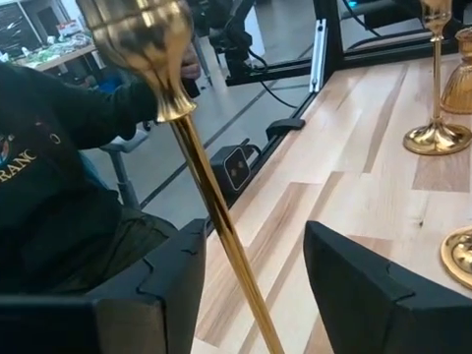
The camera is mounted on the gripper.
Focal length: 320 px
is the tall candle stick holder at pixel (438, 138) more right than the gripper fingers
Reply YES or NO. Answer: YES
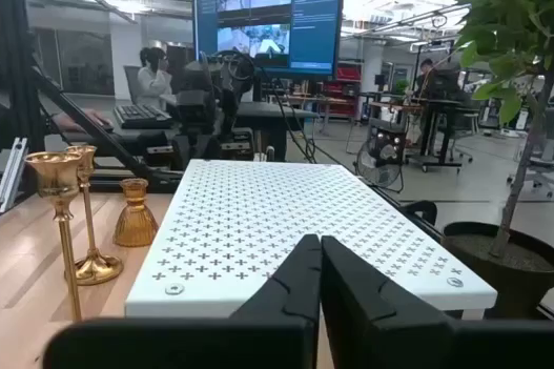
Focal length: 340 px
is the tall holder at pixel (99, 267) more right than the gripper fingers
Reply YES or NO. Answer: NO
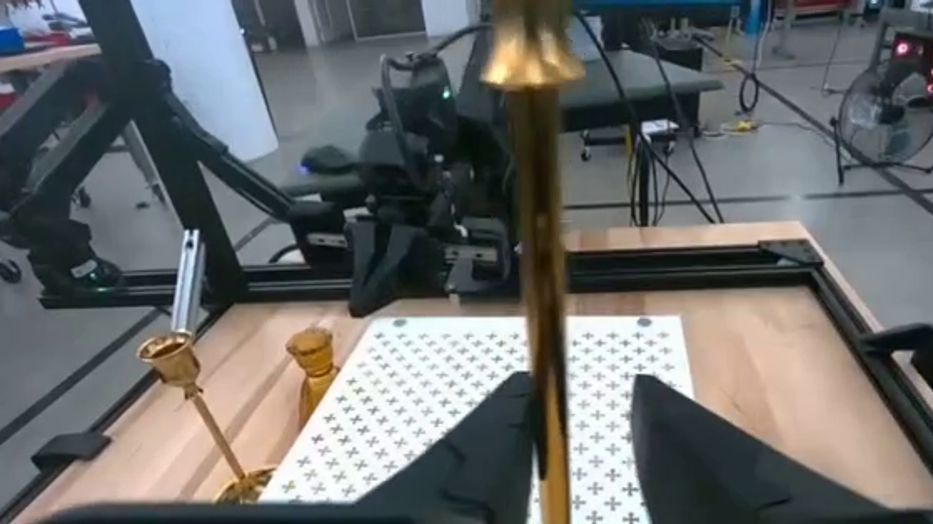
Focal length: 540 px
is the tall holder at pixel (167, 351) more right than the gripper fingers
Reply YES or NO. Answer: NO
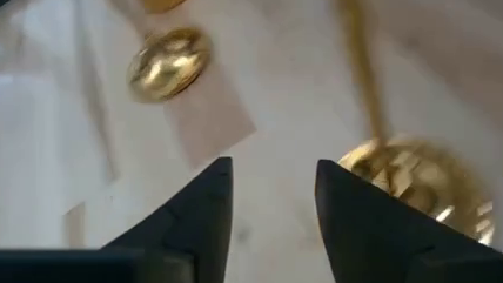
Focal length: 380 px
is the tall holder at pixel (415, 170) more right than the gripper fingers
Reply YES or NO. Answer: YES
